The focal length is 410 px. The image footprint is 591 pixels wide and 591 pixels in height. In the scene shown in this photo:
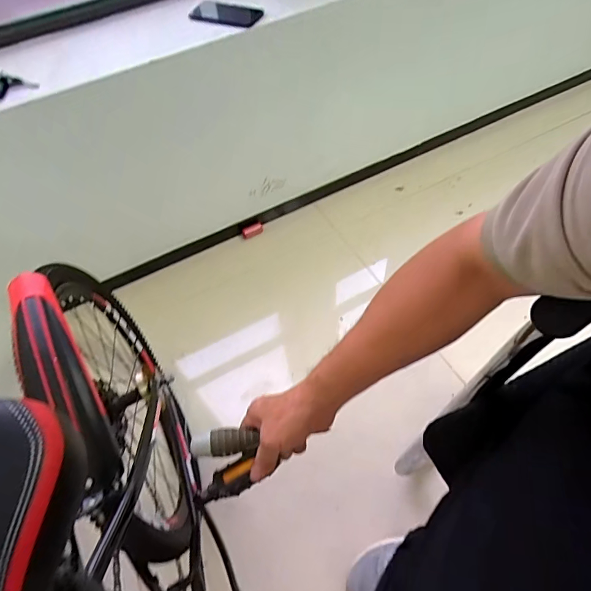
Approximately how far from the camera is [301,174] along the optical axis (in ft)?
4.008

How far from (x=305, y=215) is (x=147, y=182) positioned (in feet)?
1.517

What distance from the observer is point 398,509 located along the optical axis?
0.908 meters

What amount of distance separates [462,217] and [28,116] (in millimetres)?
1103

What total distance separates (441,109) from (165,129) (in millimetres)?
792

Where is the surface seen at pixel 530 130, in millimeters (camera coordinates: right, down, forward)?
(766, -540, 1332)

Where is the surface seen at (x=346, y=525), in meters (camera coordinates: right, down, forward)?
(0.110, 0.495, 0.898)

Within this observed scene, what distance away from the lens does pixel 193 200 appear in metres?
1.155

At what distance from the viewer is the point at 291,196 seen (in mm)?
1231

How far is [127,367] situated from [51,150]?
1.712ft

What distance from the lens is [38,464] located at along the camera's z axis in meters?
0.284

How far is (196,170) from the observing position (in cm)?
108.6

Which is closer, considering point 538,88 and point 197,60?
point 197,60

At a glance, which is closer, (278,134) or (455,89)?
(278,134)

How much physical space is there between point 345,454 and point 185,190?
79.7 centimetres

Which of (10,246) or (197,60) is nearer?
(197,60)

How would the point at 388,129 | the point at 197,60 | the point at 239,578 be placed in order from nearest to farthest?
the point at 197,60, the point at 239,578, the point at 388,129

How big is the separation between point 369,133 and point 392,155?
7.59 inches

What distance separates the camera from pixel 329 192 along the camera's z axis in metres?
1.271

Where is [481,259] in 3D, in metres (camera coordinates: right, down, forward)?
(0.159, -0.031, 0.351)

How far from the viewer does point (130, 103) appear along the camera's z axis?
0.852 m

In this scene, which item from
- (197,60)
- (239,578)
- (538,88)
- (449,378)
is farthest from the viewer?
(538,88)

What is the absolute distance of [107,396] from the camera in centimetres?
71.9
